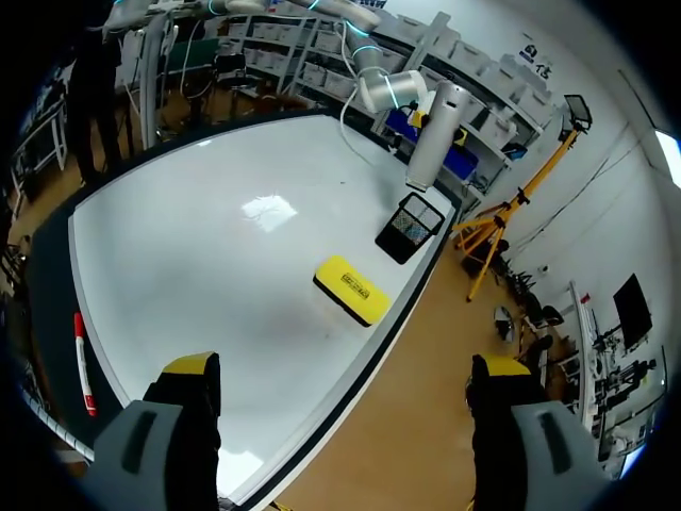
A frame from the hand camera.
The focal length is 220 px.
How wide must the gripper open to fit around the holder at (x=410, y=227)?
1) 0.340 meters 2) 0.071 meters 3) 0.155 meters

2)

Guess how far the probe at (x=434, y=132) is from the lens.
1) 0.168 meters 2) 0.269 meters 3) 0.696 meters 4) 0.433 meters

2)

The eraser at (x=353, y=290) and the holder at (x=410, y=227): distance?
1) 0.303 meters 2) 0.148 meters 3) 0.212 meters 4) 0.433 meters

2)

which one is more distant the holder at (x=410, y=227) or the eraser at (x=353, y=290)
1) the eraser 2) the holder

2)

